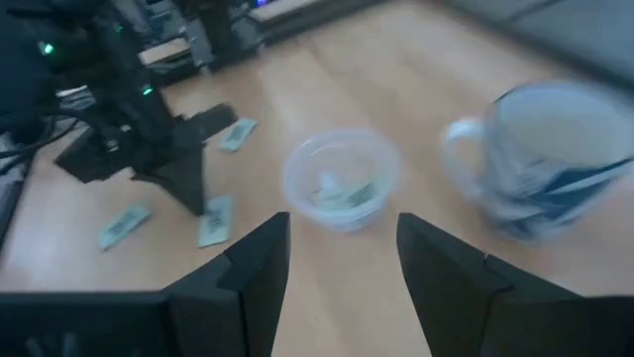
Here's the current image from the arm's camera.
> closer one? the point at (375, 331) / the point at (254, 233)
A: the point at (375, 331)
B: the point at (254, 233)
B
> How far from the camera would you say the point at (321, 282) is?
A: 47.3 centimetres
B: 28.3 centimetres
B
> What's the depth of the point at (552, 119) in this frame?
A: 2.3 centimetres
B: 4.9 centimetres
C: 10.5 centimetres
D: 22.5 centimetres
D
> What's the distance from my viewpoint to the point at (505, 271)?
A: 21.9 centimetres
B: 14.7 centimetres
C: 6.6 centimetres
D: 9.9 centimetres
C
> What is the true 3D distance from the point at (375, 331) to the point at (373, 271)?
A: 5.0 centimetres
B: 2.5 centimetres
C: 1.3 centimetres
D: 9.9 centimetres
A
